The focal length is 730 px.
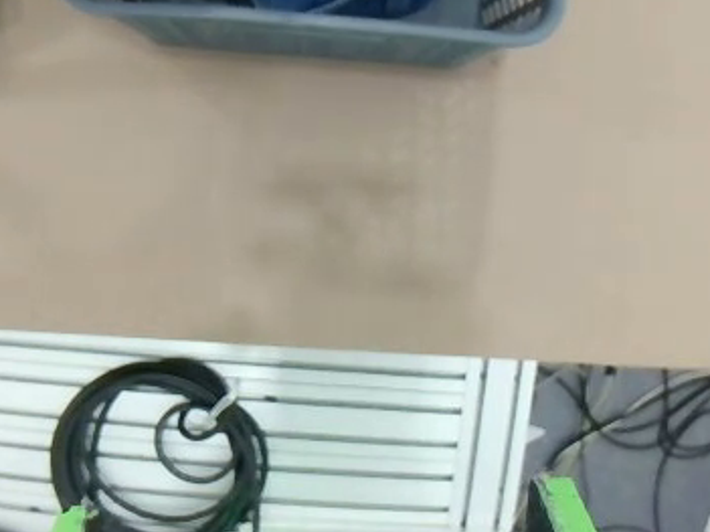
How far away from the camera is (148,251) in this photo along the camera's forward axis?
43.0 centimetres

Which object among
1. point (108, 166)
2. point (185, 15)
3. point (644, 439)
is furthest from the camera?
point (644, 439)

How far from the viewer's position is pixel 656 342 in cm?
45.8

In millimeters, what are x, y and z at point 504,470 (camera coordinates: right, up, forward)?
(130, -175, 612)

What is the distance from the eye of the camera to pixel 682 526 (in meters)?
1.457

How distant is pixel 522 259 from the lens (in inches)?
17.55

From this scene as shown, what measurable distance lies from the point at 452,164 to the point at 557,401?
3.495 feet

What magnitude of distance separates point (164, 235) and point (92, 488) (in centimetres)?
27.8

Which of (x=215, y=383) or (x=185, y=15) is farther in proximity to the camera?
(x=215, y=383)

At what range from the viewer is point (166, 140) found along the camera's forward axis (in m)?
0.424

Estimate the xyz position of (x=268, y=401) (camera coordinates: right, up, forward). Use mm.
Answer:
(-70, -108, 584)

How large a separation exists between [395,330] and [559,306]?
0.343 ft

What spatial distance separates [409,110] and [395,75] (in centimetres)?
2.2

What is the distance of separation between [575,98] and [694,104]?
86mm

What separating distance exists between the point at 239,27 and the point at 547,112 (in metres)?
0.203

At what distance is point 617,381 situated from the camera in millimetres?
1395

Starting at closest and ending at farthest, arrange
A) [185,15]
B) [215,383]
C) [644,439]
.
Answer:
[185,15] → [215,383] → [644,439]

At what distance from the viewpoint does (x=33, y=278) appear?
16.78 inches

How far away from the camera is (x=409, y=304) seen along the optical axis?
1.457 feet

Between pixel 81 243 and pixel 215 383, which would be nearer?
pixel 81 243

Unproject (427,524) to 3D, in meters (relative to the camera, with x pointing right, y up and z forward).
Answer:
(0.063, -0.223, 0.609)

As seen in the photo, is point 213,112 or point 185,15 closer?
point 185,15

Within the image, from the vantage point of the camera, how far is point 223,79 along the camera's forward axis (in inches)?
16.65
